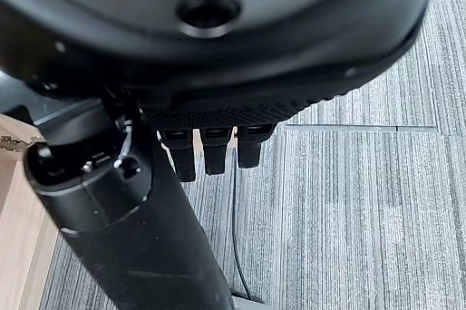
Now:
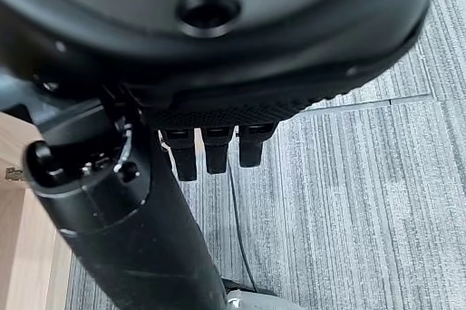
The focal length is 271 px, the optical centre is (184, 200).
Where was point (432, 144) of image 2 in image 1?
[431, 175]
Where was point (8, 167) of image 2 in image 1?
[4, 135]
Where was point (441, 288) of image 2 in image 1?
out of view
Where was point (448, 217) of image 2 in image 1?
[437, 248]
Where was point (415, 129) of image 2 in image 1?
[417, 158]
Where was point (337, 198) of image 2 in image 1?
[335, 215]
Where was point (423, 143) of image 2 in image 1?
[423, 173]
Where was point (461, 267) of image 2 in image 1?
[444, 297]
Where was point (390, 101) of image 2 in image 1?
[397, 127]
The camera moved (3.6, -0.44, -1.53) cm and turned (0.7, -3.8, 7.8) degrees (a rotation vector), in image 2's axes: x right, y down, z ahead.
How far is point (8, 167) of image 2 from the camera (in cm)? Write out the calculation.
In image 1: (4, 135)
Lens distortion: small
With the camera's turn undone = (4, 135) rotated by (-0.7, 3.8, -7.8) degrees = (23, 164)
Parallax in x = 23 − 8 = 15 px
Pixels from centre = 23 − 184 = -161 px
Depth = (focal length × move right − pixels from centre × move ahead) / parallax = (271 × 3.6 − (-161) × (-1.53)) / 15 = (975.6 − 246.33) / 15 = 729.27 / 15 = 48.6 cm
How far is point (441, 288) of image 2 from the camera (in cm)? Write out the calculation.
In image 1: out of view, so can't triangulate
Depth by eye ≈ 45.8 cm
